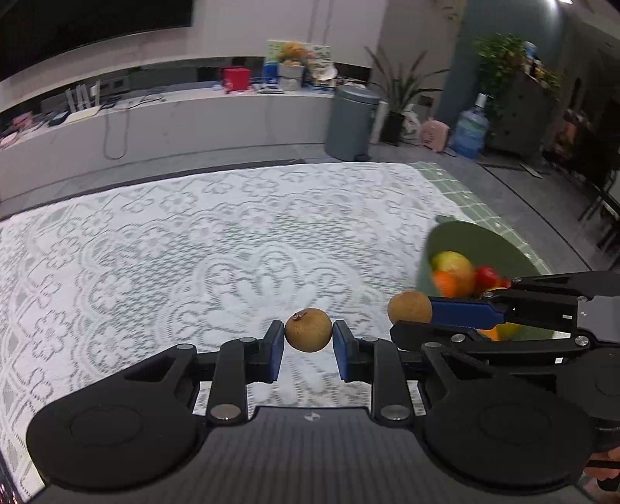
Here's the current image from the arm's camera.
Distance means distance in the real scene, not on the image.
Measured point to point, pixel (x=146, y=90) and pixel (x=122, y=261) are 1497 mm apart.
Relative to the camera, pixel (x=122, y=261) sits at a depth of 314 mm.
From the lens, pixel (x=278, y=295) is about 319 mm away.
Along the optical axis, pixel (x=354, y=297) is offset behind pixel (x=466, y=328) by 203 mm.
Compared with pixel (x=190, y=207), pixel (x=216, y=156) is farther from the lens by 981 mm.
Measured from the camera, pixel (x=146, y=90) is 1236 mm away.
